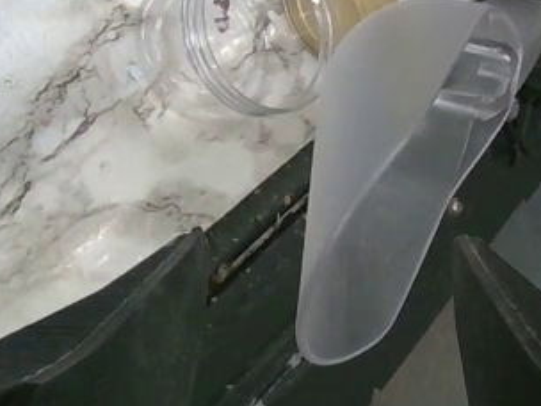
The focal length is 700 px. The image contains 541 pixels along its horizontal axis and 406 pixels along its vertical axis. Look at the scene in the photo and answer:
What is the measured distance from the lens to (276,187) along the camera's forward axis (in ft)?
1.315

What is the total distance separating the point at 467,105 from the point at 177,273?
103 millimetres

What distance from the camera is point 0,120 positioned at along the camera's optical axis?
1.041ft

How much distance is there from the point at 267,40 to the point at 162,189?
0.107 m

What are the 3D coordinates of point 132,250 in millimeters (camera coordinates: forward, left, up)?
(351, 66, -22)

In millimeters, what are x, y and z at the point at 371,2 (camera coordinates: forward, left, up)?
(427, -63, 125)

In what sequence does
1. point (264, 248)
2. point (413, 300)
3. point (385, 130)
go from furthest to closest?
point (413, 300)
point (264, 248)
point (385, 130)

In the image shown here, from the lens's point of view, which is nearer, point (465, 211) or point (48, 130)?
point (48, 130)

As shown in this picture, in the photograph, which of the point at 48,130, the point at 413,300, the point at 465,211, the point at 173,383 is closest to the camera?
the point at 173,383

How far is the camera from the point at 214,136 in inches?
14.82

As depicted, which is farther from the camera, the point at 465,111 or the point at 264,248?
the point at 264,248

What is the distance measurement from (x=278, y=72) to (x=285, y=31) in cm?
2.6

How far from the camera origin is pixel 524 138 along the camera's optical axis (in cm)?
52.4

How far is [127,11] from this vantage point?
350 millimetres

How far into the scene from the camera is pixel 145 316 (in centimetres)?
10.9

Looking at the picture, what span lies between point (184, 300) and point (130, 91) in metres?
0.236

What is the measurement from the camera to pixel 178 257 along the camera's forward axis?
13.1 cm

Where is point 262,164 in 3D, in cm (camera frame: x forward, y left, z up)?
(39.4, 0.4, 2.2)

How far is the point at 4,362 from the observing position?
0.087m

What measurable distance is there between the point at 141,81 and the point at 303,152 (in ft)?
0.347

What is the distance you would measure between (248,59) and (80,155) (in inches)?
4.26

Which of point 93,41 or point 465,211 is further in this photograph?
point 465,211

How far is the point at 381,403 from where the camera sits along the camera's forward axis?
43.7 cm
